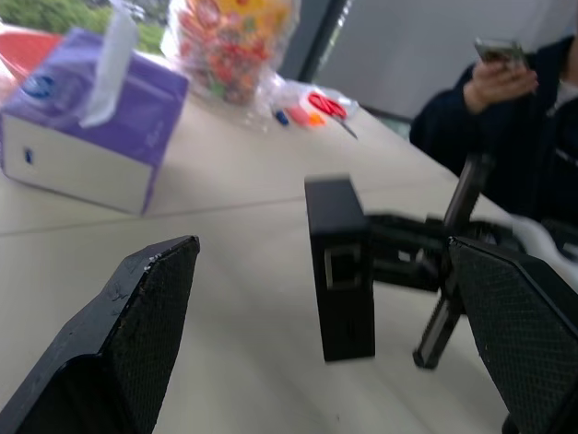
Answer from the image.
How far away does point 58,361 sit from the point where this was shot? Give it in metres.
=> 0.055 metres
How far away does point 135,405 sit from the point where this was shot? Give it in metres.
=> 0.063 metres
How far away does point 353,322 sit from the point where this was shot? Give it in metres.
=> 0.156 metres
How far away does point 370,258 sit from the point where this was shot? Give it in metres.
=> 0.141 metres
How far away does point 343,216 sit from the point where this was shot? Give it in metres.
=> 0.143 metres
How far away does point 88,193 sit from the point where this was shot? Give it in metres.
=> 0.242 metres
